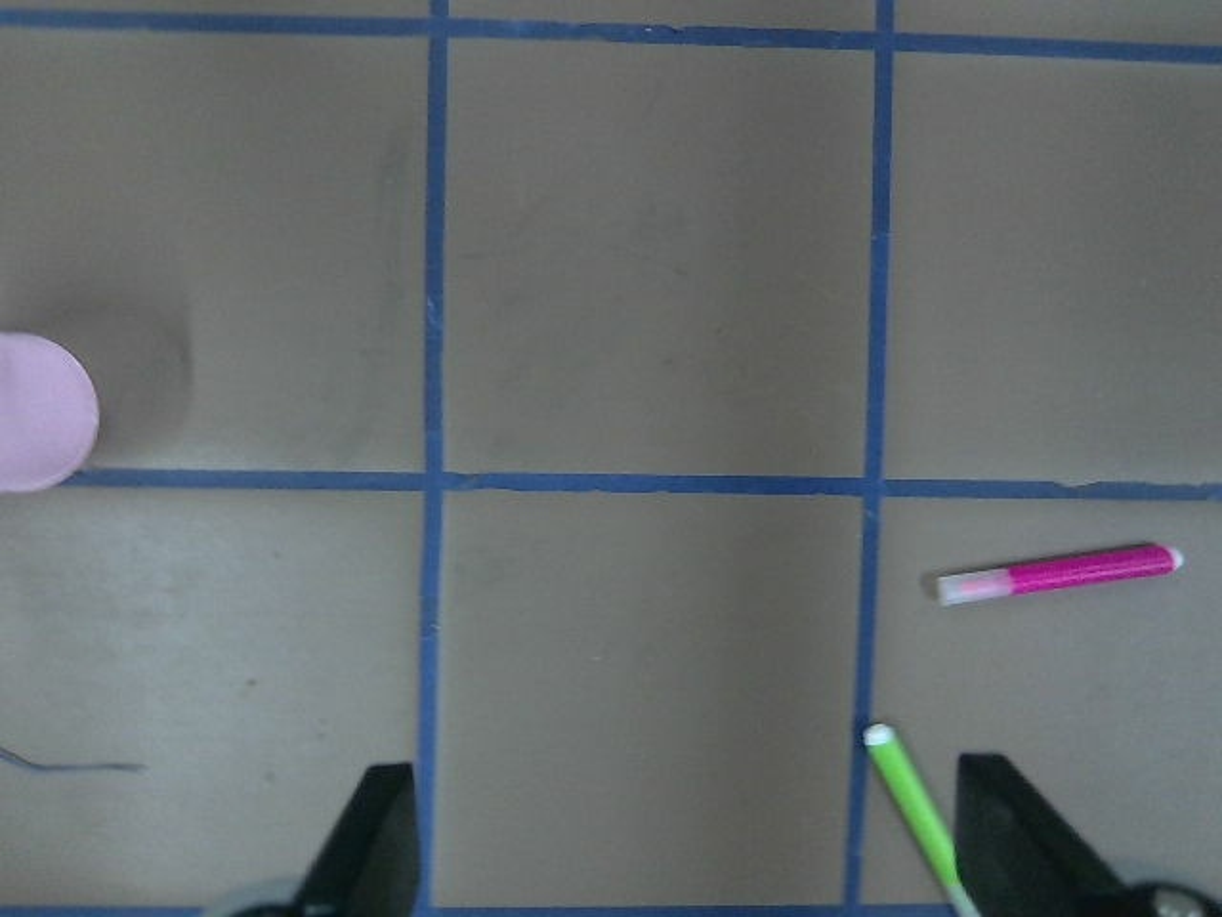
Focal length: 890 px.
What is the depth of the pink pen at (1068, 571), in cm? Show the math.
Physical size ~ 13.8 cm
Edges: (937, 591), (1183, 555)
Apparent size = sqrt((1183 - 937)**2 + (591 - 555)**2) = 249 px
Depth = focal length * physical size / apparent size = 890 * 13.8 / 249 = 49.3 cm
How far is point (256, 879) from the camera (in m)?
0.481
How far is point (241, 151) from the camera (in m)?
0.463
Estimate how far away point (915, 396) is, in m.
0.486
